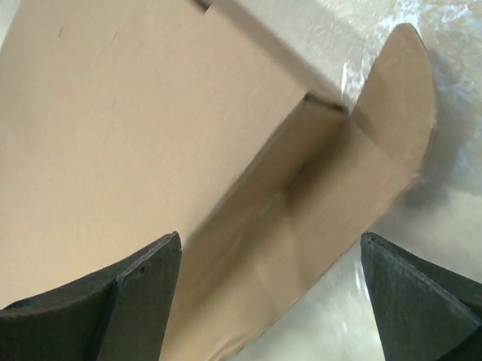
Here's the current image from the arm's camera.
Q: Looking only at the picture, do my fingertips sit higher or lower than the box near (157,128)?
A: lower
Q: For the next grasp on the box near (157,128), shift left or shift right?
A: left
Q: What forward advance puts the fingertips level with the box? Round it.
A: ~4 cm
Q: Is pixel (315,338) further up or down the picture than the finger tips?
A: down
